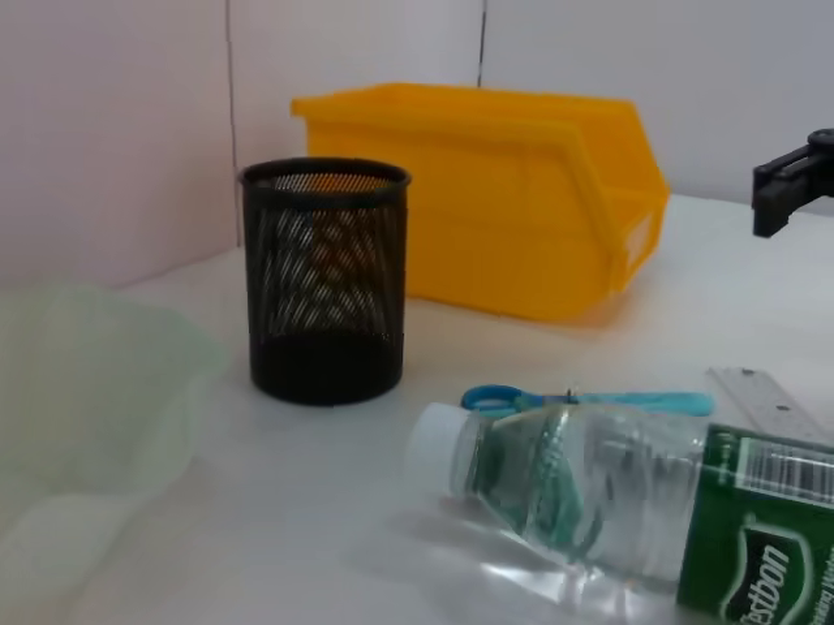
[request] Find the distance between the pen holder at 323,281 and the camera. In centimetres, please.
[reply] About 36 centimetres
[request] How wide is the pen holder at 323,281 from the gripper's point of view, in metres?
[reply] About 0.08 metres
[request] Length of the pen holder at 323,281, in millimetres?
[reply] About 130 millimetres
